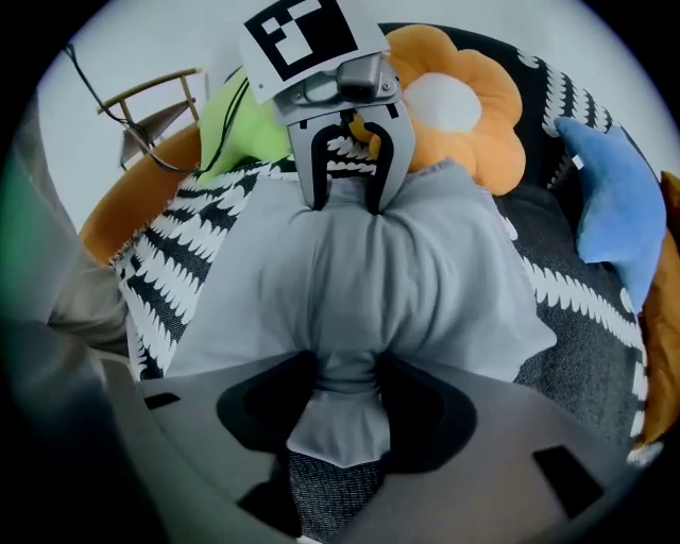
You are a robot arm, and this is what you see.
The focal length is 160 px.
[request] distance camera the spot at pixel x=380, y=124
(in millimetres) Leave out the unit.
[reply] 106
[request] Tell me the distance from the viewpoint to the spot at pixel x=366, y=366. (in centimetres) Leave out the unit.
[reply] 10.6
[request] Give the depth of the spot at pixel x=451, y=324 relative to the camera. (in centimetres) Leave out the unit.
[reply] 9.4
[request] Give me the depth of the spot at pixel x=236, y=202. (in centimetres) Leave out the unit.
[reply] 19.7
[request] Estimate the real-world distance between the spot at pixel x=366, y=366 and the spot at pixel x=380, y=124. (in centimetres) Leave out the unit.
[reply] 19.2
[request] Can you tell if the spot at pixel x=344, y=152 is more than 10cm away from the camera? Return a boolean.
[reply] true
